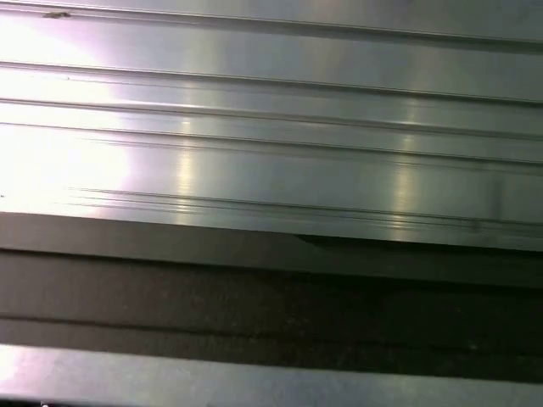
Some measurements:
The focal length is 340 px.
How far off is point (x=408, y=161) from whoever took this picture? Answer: Approx. 0.226 meters
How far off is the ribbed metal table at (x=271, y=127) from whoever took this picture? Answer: Approx. 0.222 meters
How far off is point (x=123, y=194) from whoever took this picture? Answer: Approx. 0.236 meters
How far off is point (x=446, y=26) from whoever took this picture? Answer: Approx. 0.215 meters
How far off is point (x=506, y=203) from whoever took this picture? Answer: Approx. 0.232 meters
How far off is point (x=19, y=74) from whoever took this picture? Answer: Approx. 0.218 meters
